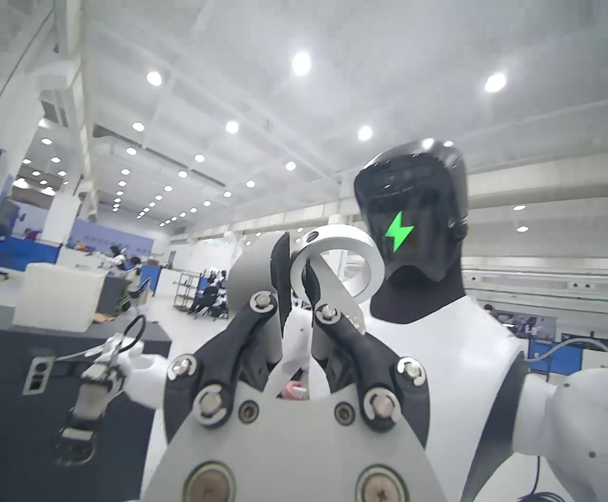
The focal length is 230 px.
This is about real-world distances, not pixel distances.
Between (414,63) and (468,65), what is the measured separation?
2.076 ft

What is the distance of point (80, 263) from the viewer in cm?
397.1

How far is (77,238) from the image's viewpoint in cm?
542.3

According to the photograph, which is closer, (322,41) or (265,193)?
(322,41)

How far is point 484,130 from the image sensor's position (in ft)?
10.567

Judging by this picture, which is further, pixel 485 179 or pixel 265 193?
pixel 265 193

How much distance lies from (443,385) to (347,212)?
5.700 metres

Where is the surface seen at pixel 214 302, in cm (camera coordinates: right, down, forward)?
(-199.7, 117.2, 550.4)

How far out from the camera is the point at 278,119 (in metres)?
3.867

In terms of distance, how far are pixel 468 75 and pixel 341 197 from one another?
335.9cm

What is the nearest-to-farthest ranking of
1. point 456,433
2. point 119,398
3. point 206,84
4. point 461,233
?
point 456,433 → point 461,233 → point 119,398 → point 206,84

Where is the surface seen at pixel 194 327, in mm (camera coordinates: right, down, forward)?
(-2017, 1456, 4460)

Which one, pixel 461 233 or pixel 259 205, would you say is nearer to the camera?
pixel 461 233

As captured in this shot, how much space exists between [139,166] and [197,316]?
4289mm

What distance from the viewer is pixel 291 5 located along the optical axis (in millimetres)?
2329

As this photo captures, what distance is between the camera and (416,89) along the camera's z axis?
292.0cm

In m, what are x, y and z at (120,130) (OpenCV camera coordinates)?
(-3.953, -2.798, 4.856)

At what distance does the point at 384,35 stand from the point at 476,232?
4.291 metres

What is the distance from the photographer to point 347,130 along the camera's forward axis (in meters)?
3.810

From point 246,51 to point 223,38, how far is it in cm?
32.7

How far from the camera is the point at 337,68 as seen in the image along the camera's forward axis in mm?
2896

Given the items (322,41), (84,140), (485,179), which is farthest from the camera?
(84,140)

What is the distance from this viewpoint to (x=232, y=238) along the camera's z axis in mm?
7222
